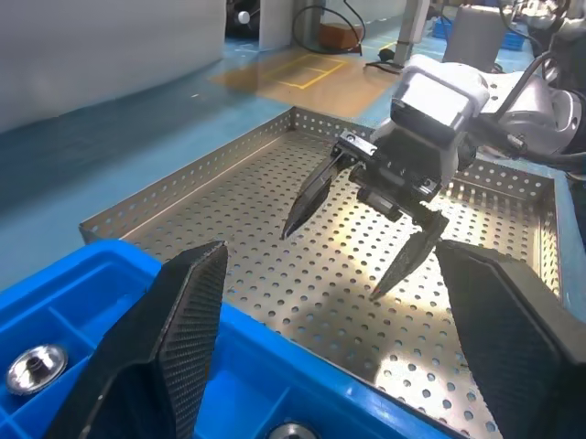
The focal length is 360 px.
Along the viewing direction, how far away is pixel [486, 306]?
Roughly 7.8 cm.

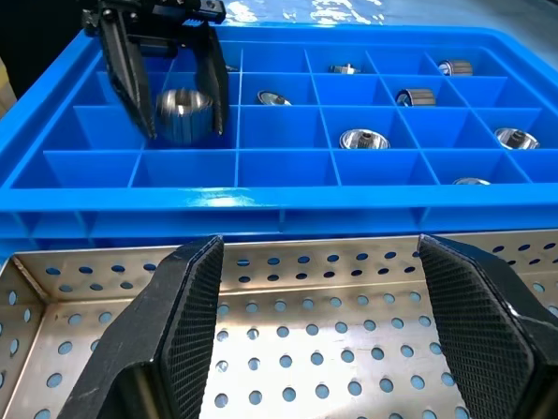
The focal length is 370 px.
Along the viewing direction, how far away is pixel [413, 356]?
Roughly 17.6 cm.

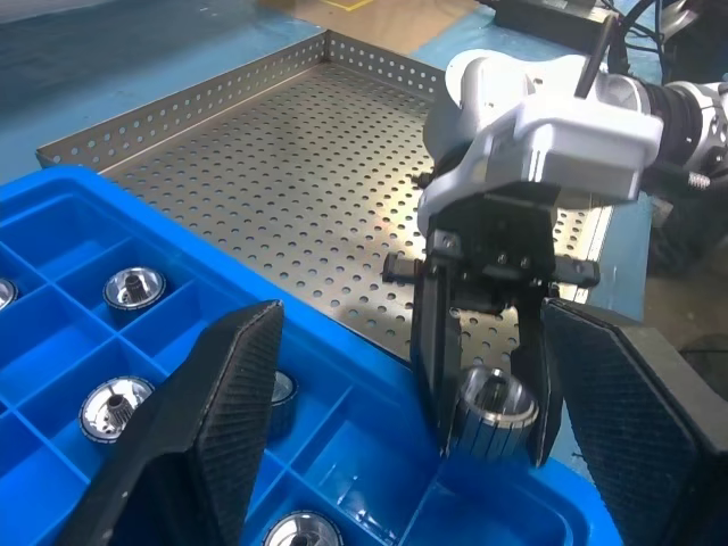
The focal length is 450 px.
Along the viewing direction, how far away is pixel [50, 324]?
Roughly 26.2 cm.

